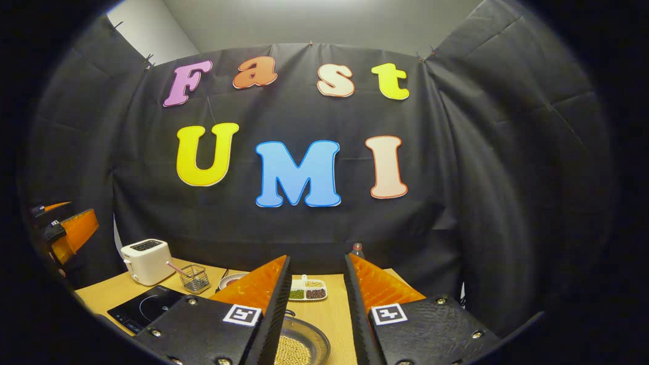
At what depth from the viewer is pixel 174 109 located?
0.757 metres

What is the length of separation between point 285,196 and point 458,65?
111.9 centimetres

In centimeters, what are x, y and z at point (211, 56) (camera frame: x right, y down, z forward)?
(-70.4, -89.7, 83.5)

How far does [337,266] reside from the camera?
80.9cm

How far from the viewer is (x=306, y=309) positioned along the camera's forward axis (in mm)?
516

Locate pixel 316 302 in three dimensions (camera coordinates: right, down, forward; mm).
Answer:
(-21, 469, 558)

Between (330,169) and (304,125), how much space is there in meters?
0.257

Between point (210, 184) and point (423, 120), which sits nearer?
point (210, 184)

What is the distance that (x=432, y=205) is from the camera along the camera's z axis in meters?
0.826

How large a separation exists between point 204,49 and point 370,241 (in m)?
3.115

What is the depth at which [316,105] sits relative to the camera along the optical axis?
868 mm

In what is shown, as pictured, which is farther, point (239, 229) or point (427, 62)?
point (427, 62)

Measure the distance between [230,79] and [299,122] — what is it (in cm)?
51.0

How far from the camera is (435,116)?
2.786 ft

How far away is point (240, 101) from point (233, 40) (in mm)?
2004

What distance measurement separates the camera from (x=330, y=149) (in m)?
0.845

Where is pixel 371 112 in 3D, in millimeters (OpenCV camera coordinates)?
(232, -377, 877)

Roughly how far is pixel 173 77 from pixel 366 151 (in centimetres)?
123.7

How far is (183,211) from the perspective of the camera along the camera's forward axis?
75.0 centimetres

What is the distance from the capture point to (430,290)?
28.77 inches
